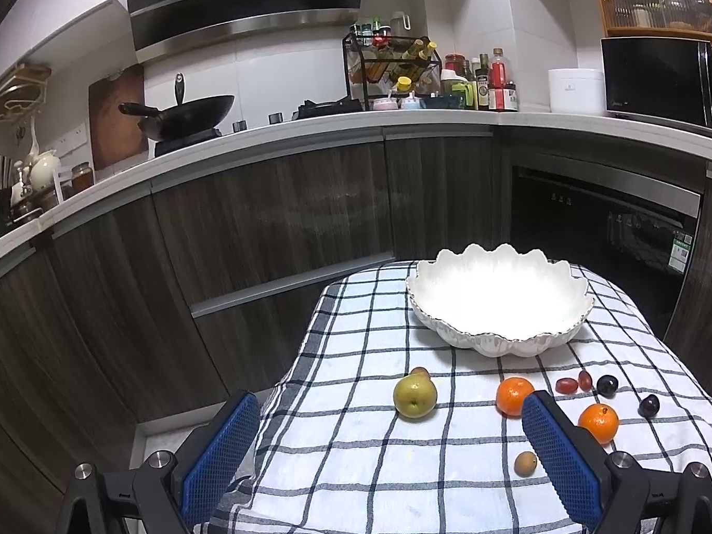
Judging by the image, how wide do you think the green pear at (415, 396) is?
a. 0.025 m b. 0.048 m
b
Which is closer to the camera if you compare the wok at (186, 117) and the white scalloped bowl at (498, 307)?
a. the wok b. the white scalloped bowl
b
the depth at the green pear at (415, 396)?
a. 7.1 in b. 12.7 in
b
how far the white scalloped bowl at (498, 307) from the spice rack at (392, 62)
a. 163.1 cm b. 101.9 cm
b
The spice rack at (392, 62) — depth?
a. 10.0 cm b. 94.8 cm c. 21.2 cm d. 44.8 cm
b
